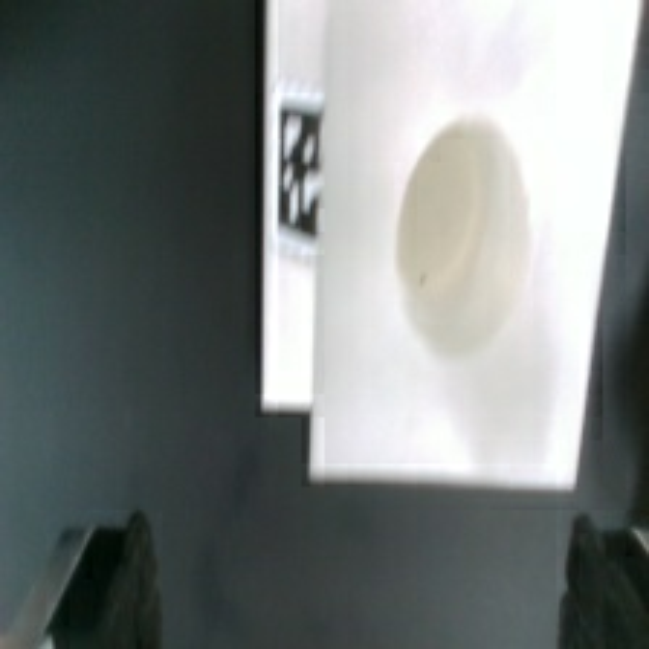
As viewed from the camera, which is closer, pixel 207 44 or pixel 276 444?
pixel 207 44

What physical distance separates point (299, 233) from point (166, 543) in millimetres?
80

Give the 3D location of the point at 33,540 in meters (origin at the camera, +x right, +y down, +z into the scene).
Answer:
(-0.104, 0.044, 0.161)

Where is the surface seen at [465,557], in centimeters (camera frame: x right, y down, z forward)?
(5.1, 5.0, 17.2)

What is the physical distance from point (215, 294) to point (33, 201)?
58mm

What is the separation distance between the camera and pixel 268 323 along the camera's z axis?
0.152 m

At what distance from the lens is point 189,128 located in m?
0.142

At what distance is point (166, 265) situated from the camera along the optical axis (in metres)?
0.149

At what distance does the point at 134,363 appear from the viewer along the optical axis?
153mm

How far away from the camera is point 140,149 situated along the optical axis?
143 millimetres

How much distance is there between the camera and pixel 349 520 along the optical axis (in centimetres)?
16.7

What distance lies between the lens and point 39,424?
6.10 inches

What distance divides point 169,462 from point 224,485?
19 mm

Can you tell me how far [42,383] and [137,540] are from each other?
99 mm

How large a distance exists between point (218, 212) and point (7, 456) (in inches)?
3.45

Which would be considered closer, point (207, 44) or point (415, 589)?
point (207, 44)

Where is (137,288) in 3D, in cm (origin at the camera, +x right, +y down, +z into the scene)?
(-6.2, -0.6, 15.0)

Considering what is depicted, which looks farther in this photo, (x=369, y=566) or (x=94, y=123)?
(x=369, y=566)

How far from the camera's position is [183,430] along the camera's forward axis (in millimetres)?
158

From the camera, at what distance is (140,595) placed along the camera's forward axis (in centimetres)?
7.8

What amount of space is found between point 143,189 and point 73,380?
4.4 centimetres
